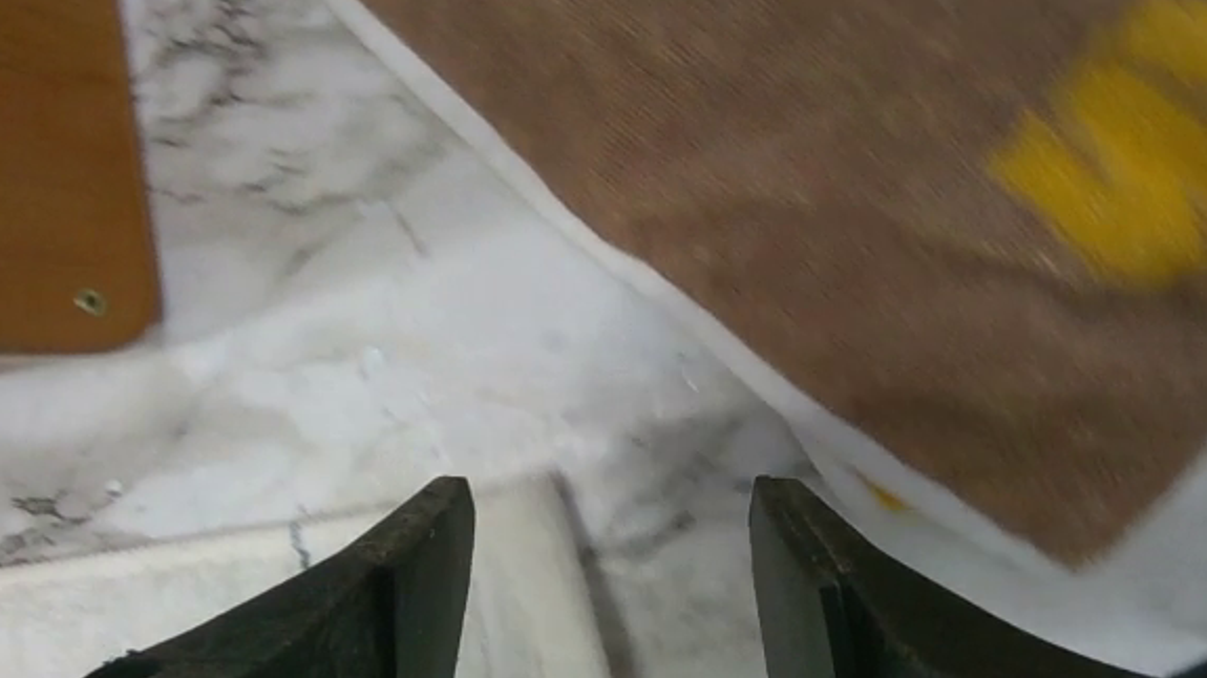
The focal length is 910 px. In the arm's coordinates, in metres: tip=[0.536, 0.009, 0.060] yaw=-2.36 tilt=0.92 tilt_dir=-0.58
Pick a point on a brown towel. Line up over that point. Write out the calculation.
Brown towel: pixel (1004, 122)
Going straight down, the gripper lands at: (675, 473)
Offset right in the image: about 0.062 m
Offset up in the image: about 0.060 m
Image right, in the arm's axes = (cos(yaw), sin(yaw)) = (cos(-2.36), sin(-2.36)) = (-0.710, -0.704)
Image up, in the arm's axes = (-sin(yaw), cos(yaw)) = (0.704, -0.710)
Move = offset right * image right + offset up * image up = 0.062 * (-0.710, -0.704) + 0.060 * (0.704, -0.710) = (-0.002, -0.086) m
Goal = tip + move = (0.536, 0.009) + (-0.002, -0.086) = (0.534, -0.077) m
Length of the move = sqrt((-0.002)^2 + (-0.086)^2) = 0.086 m
Lined up before the move (within 0.02 m)? 0.086 >= 0.02, so no
